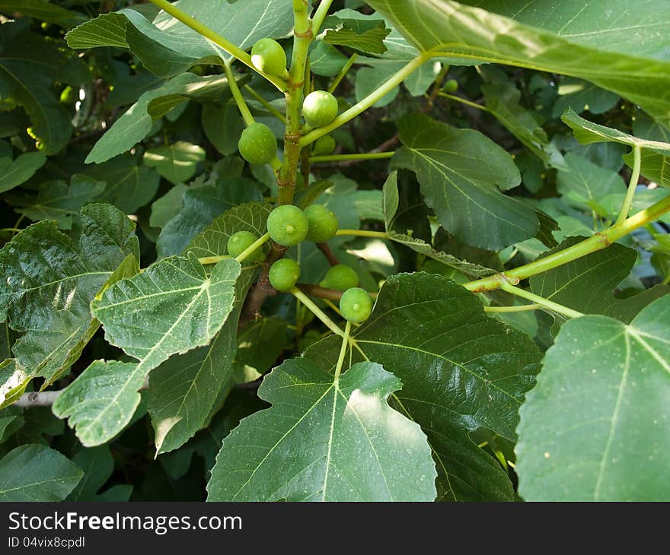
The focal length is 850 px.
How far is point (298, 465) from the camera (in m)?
0.453
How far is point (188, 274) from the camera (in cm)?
47.1
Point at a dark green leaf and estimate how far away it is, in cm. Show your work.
Pixel: (448, 374)
Edge pixels: (394, 276), (510, 499)
Span in pixels = √((510 - 394)² + (499 - 276)²) = 251 px
Physical span ≈ 14.8 cm
Distance = focal length × physical span / span in pixels = 850 × 14.8 / 251 = 50.1 cm
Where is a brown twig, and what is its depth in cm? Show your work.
Pixel: (260, 288)
Edge pixels: (243, 327), (280, 245)
Span in pixels = √((280 - 243)² + (327 - 245)²) = 90 px
Physical span ≈ 6.0 cm
Distance = focal length × physical span / span in pixels = 850 × 6.0 / 90 = 56.7 cm
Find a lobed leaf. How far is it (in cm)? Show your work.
Pixel: (323, 441)
Edge pixels: (221, 448), (424, 436)
Span in pixels = √((424 - 221)² + (448 - 436)²) = 203 px
Physical span ≈ 10.9 cm
Distance = focal length × physical span / span in pixels = 850 × 10.9 / 203 = 45.6 cm
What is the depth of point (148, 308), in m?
0.450
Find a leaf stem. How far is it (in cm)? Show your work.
Pixel: (366, 100)
Edge pixels: (301, 146), (429, 56)
Span in pixels = √((429 - 301)² + (146 - 56)²) = 156 px
Physical span ≈ 8.7 cm
Distance = focal length × physical span / span in pixels = 850 × 8.7 / 156 = 47.4 cm
